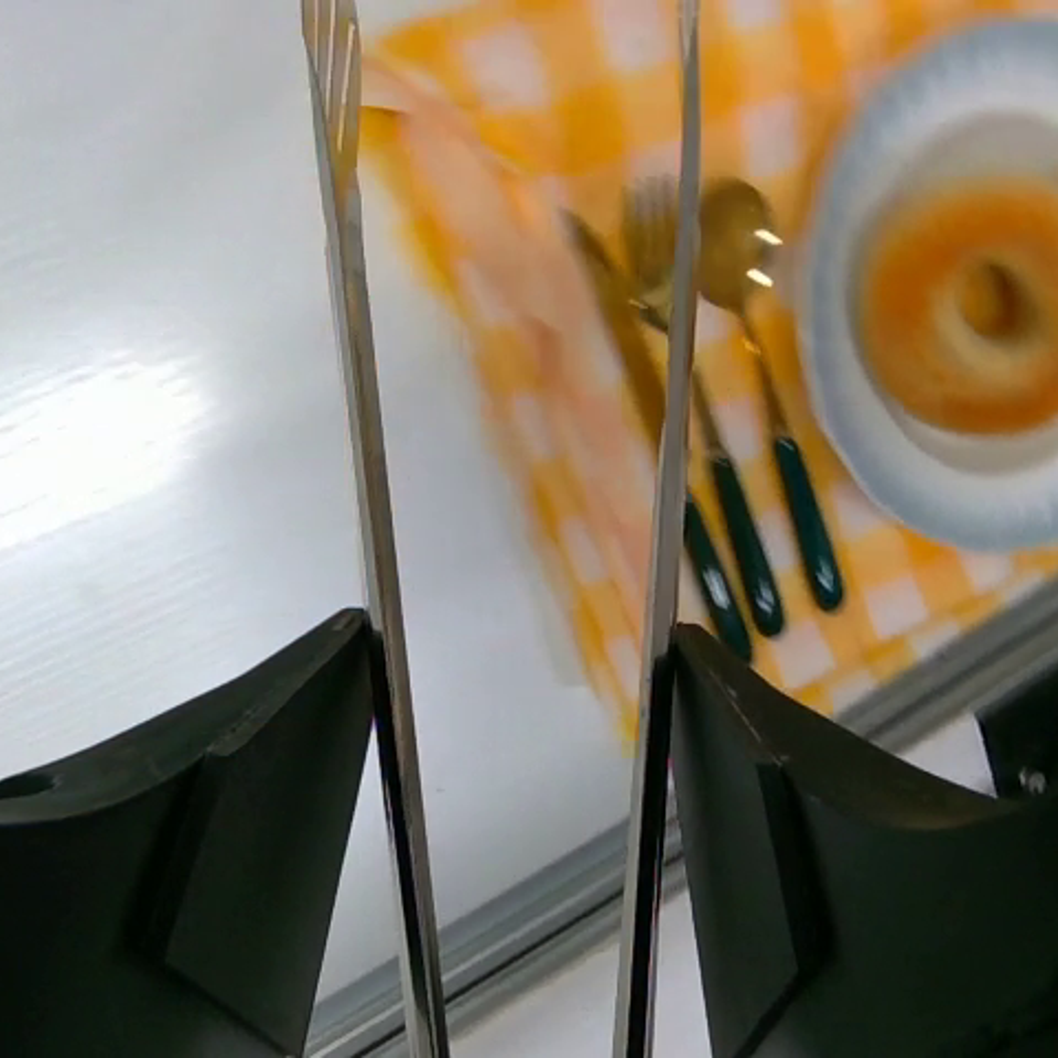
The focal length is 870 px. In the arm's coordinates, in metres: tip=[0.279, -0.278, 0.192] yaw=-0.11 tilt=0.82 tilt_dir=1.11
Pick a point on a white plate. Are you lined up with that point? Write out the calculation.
White plate: pixel (1023, 93)
Going straight down, the gripper lands at: (370, 527)
Error right in the picture ≈ 0.254 m
Error up in the picture ≈ 0.169 m
Picture right, in the arm's axes = (cos(yaw), sin(yaw)) = (cos(-0.11), sin(-0.11)) = (0.994, -0.110)
Picture up, in the arm's axes = (-sin(yaw), cos(yaw)) = (0.110, 0.994)
Move = error right × picture right + error up × picture up = 0.254 × (0.994, -0.110) + 0.169 × (0.110, 0.994) = (0.271, 0.140) m
New position = tip + move = (0.279, -0.278) + (0.271, 0.140) = (0.550, -0.138) m
Length of the move = √(0.271² + 0.140²) = 0.305 m
Lined up (within 0.02 m)? 0.305 ≥ 0.02, so no
